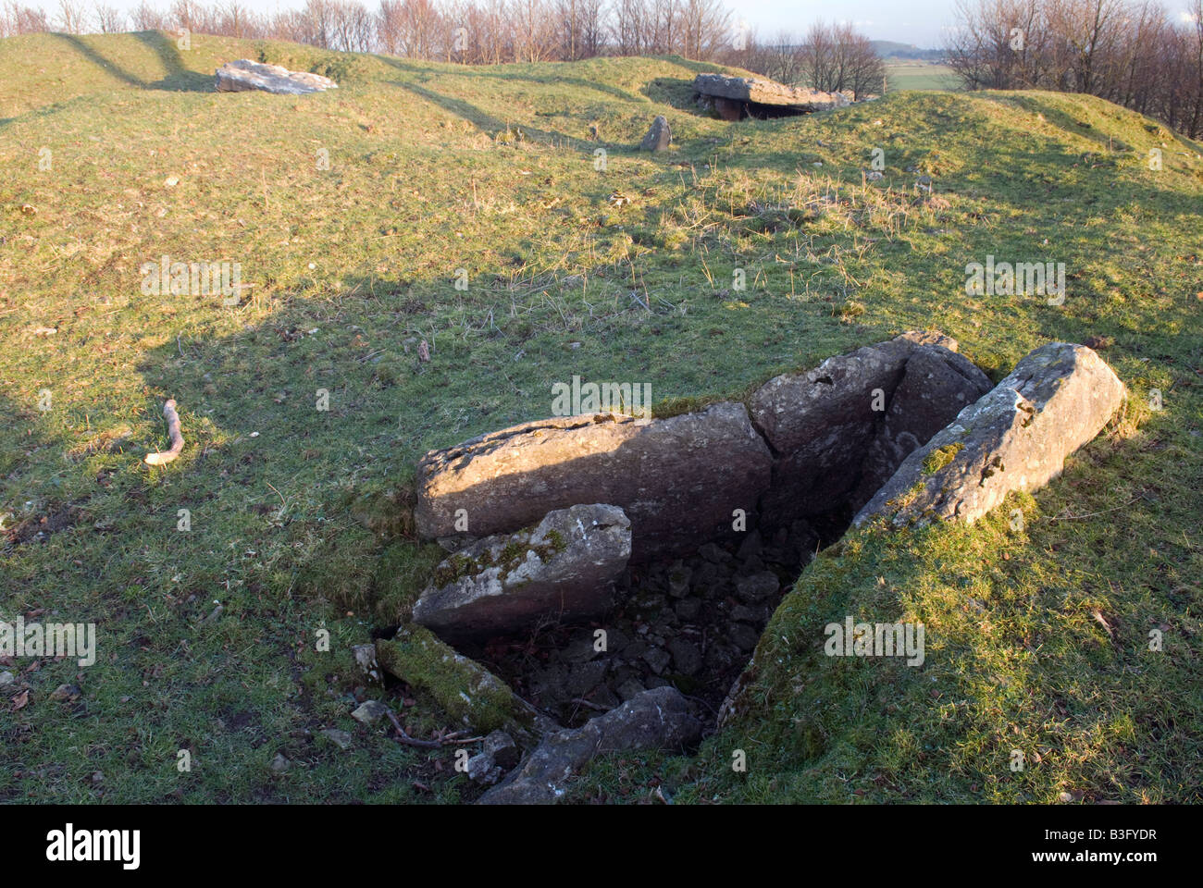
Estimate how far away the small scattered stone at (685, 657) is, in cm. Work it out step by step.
Edge pixels: (685, 639), (685, 675)
Actual span ≈ 31.9 cm
Span in pixels = 675 - 639 = 36 px
Focal length ≈ 720 px
Depth = focal length · actual span / span in pixels = 720 · 31.9 / 36 = 638.0 cm
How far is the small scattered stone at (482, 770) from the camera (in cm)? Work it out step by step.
Edge pixels: (466, 769), (502, 769)
Actual span ≈ 24.8 cm
Span in pixels = 502 - 466 = 36 px
Depth = focal length · actual span / span in pixels = 720 · 24.8 / 36 = 496.0 cm
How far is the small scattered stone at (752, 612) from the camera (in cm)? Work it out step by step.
Edge pixels: (730, 612), (769, 614)
Actual span ≈ 35.7 cm
Span in pixels = √((769 - 730)² + (614 - 612)²) = 39 px
Depth = focal length · actual span / span in pixels = 720 · 35.7 / 39 = 659.1 cm
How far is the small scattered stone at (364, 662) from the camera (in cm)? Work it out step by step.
Edge pixels: (367, 643), (376, 681)
Actual span ≈ 31.5 cm
Span in pixels = √((376 - 367)² + (681 - 643)²) = 39 px
Depth = focal length · actual span / span in pixels = 720 · 31.5 / 39 = 581.5 cm
